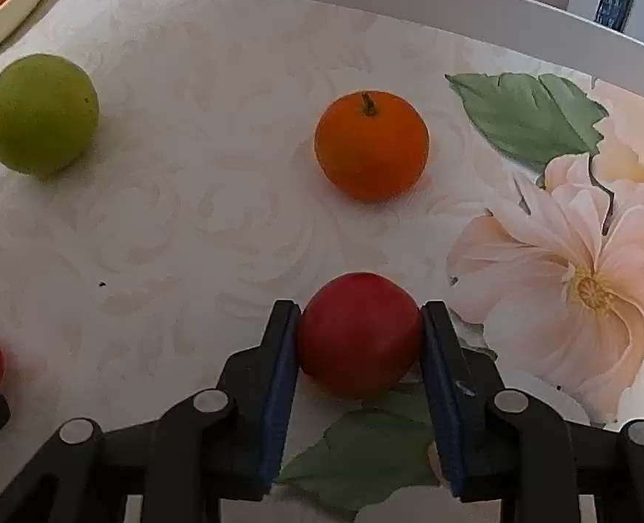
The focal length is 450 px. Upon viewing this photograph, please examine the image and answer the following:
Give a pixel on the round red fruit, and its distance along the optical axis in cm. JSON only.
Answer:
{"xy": [359, 335], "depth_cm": 10.5}

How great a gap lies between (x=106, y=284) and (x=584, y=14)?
0.892ft

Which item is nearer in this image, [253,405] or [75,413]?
[253,405]

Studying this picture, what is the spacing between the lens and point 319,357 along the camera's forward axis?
0.108m

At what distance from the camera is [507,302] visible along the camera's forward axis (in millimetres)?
130

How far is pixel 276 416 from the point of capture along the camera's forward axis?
0.084 meters

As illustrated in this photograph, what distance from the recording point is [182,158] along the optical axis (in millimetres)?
173

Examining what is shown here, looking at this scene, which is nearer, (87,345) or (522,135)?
(87,345)

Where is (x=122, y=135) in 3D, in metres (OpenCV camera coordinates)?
(-0.091, -0.054, 0.184)

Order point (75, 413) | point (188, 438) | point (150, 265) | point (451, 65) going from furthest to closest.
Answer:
point (451, 65) → point (150, 265) → point (75, 413) → point (188, 438)

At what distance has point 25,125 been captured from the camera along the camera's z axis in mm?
145

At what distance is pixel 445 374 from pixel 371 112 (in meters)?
0.085

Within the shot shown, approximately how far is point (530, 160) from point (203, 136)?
131 millimetres

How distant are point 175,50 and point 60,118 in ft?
0.275

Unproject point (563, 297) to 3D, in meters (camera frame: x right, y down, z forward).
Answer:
(0.075, 0.013, 0.127)

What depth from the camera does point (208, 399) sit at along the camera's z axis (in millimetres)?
82

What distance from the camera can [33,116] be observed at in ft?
0.476

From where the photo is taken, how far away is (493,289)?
133 mm
